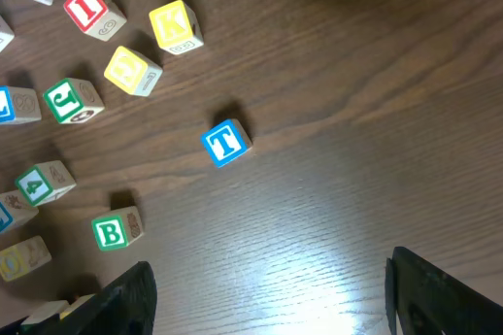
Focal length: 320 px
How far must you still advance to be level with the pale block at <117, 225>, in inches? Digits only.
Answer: 6.4
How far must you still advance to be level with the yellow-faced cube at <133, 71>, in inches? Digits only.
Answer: 7.7
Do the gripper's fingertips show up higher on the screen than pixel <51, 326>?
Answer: yes
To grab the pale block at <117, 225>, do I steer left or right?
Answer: left
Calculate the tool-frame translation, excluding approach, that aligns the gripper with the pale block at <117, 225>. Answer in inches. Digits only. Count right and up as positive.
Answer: (-5.2, -3.8)
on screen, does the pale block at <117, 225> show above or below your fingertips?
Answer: above
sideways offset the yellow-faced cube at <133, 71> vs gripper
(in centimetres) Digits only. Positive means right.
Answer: -10.9
